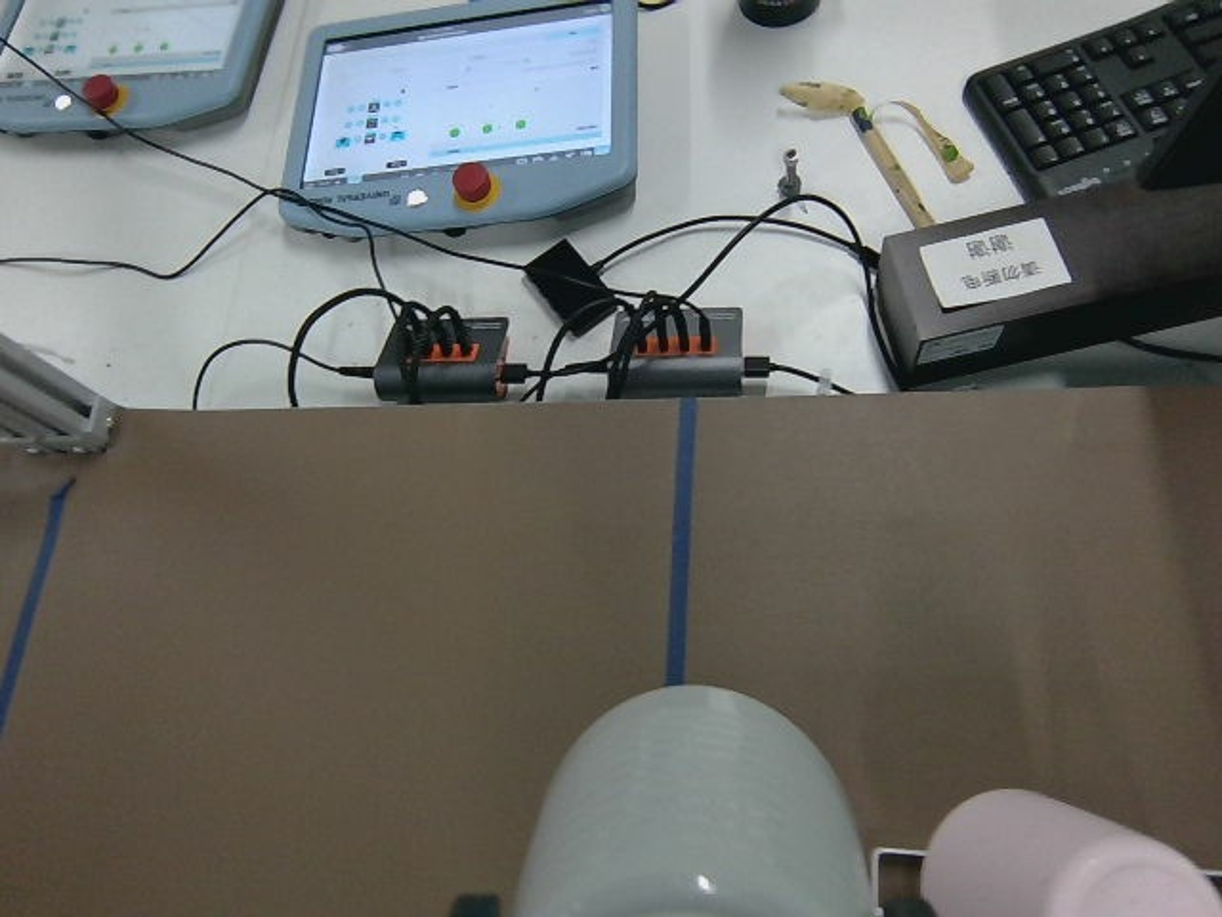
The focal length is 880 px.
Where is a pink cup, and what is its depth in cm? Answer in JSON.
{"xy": [1079, 854], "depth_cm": 26.8}
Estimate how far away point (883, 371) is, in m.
0.612
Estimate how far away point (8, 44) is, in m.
0.860
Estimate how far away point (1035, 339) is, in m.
0.567
